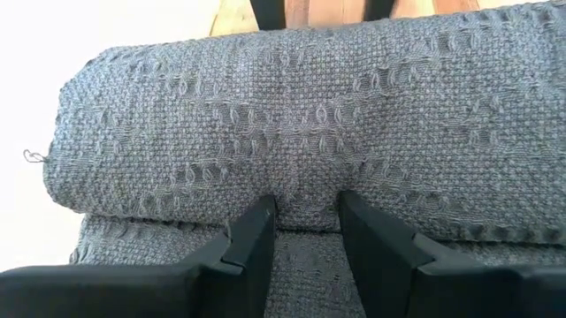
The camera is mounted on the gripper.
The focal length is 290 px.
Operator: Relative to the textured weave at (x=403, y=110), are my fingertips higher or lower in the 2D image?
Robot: lower
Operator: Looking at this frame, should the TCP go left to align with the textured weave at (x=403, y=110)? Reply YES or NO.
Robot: NO
